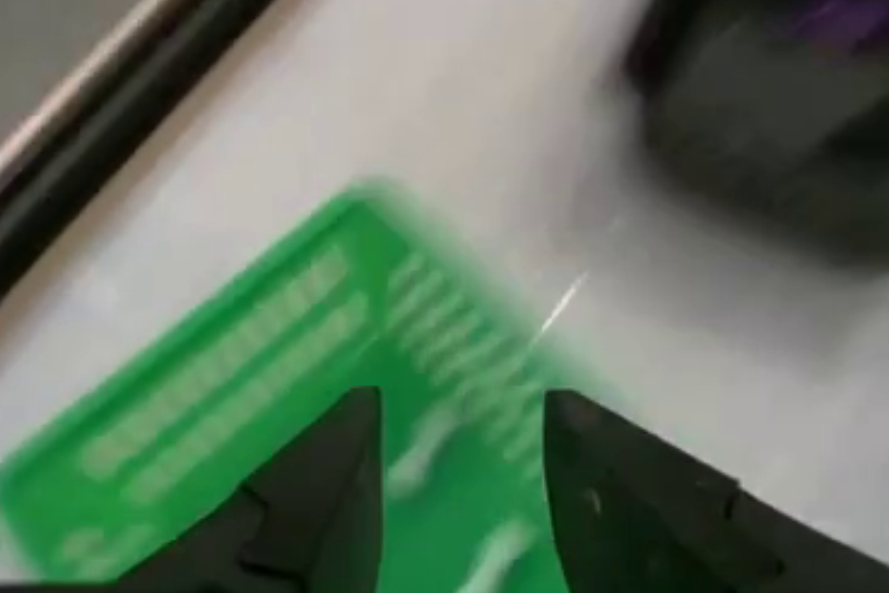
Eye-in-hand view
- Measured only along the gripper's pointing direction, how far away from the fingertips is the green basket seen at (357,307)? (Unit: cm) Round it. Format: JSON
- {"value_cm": 10}
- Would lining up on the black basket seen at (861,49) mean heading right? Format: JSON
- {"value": true}
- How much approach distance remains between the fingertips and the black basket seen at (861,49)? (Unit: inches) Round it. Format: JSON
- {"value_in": 7}
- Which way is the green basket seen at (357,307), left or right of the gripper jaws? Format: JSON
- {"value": "left"}
